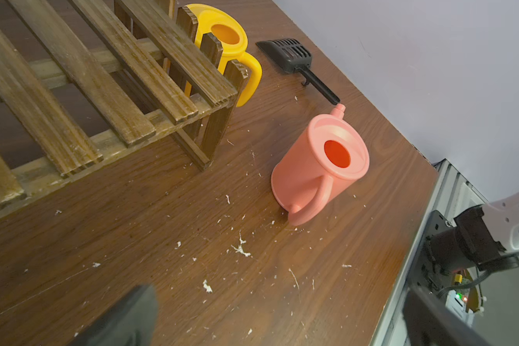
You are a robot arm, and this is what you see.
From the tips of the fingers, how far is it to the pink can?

approx. 0.233 meters

